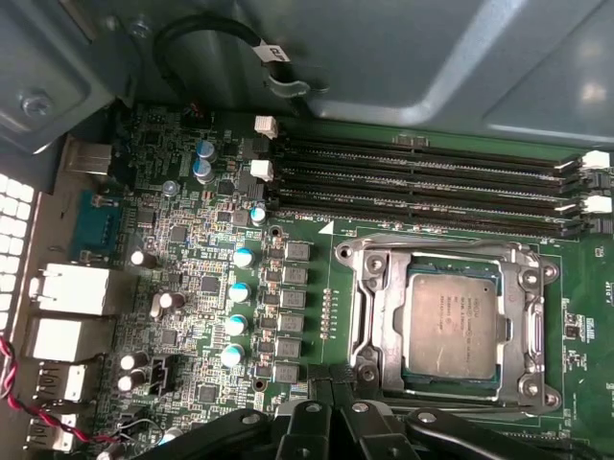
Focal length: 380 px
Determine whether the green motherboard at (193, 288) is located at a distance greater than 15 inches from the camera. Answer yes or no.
no
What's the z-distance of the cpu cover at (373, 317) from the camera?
6.4 inches.
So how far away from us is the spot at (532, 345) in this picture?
Somewhere near 6.4 inches.
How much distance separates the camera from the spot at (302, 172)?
I'd say 6.9 inches.
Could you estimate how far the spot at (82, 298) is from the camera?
It's 5.3 inches away.
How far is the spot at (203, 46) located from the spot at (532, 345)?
They're about 7.1 inches apart.
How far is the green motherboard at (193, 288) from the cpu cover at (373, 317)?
3.1 inches or so.
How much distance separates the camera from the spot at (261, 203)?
It's roughly 6.6 inches from the lens.
